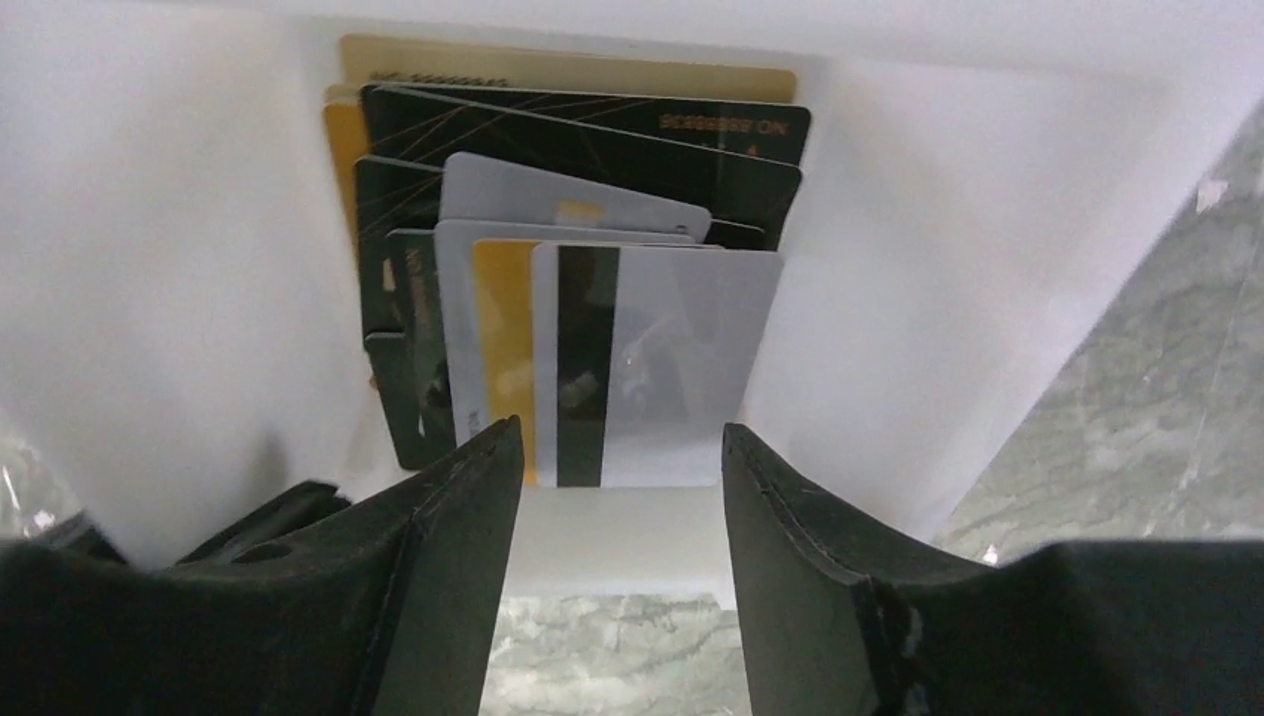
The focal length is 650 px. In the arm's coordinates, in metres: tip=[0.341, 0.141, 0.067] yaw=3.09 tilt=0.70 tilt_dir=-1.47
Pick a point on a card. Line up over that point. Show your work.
Card: at (740, 185)
Where the gripper would land: (630, 415)
Gap right in the image ≈ 0.026 m
Gap up in the image ≈ 0.055 m
Image right, in the arm's axes = (cos(yaw), sin(yaw)) = (cos(3.09), sin(3.09)) = (-0.999, 0.052)
Image up, in the arm's axes = (-sin(yaw), cos(yaw)) = (-0.052, -0.999)
Move = gap right × image right + gap up × image up = 0.026 × (-0.999, 0.052) + 0.055 × (-0.052, -0.999) = (-0.029, -0.054) m
Target = tip + move = (0.341, 0.141) + (-0.029, -0.054) = (0.312, 0.087) m
Distance to move = √((-0.029)² + (-0.054)²) = 0.061 m
Lined up before moving (within 0.02 m)? 0.061 ≥ 0.02, so no
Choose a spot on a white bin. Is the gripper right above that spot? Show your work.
White bin: at (178, 439)
Where the gripper would land: (630, 415)
Gap right in the image ≈ -0.056 m
Gap up in the image ≈ 0.016 m, after correcting for the viewing angle (in raw pixels, the point is below the landing spot)
Image right, in the arm's axes = (cos(yaw), sin(yaw)) = (cos(3.09), sin(3.09)) = (-0.999, 0.052)
Image up, in the arm's axes = (-sin(yaw), cos(yaw)) = (-0.052, -0.999)
Move = gap right × image right + gap up × image up = -0.056 × (-0.999, 0.052) + 0.016 × (-0.052, -0.999) = (0.055, -0.019) m
Target = tip + move = (0.341, 0.141) + (0.055, -0.019) = (0.396, 0.122) m
Distance to move = √(0.055² + (-0.019)²) = 0.058 m
Lined up (within 0.02 m)? 0.058 ≥ 0.02, so no
